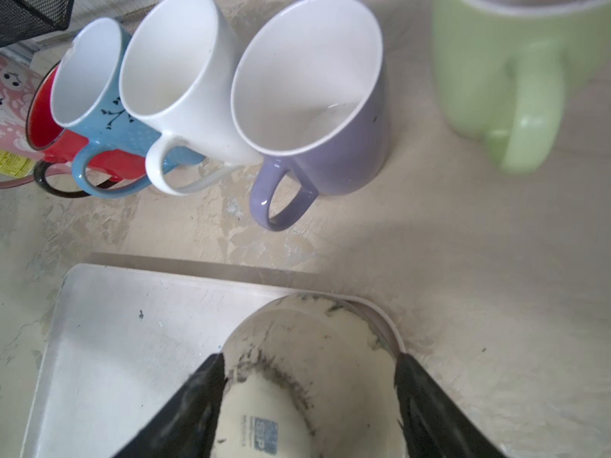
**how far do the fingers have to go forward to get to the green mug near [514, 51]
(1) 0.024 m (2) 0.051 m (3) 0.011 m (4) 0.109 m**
2

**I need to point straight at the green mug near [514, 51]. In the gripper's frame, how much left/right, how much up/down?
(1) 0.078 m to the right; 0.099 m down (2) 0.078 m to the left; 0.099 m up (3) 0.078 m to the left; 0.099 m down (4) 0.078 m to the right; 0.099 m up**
4

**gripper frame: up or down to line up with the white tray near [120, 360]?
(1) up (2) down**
2

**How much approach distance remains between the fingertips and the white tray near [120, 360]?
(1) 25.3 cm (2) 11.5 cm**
2

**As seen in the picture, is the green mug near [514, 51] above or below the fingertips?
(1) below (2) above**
2

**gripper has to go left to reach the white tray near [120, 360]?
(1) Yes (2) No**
1

